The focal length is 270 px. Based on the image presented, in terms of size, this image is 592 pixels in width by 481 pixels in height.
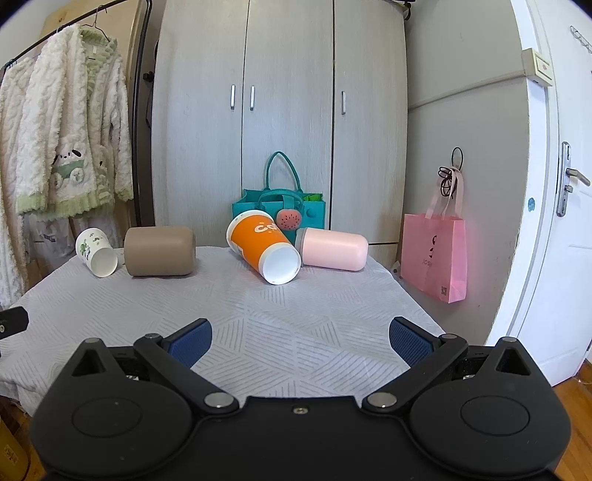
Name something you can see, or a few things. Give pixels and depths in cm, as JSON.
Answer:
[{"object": "orange cup", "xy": [265, 248], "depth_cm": 37.1}]

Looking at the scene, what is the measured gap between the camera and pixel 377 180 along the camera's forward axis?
1098 millimetres

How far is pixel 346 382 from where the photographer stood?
8.20 inches

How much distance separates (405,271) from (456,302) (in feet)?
0.845

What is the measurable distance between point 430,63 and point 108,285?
127.8 cm

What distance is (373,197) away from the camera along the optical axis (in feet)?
3.669

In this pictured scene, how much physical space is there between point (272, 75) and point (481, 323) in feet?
3.649

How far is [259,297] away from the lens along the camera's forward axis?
0.343 metres

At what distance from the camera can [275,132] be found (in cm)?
94.8

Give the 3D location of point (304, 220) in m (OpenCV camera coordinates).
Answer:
(0.021, -0.119, 0.867)

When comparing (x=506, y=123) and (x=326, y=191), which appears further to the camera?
(x=326, y=191)

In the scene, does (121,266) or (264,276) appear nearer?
(264,276)

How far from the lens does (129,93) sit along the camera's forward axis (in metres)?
0.788

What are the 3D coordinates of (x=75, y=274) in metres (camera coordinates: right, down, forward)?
(-0.382, 0.028, 0.359)

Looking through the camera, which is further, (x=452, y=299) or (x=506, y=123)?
(x=452, y=299)

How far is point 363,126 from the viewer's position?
39.70 inches

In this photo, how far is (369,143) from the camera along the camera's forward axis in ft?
3.403

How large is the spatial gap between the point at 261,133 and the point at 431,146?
668 mm
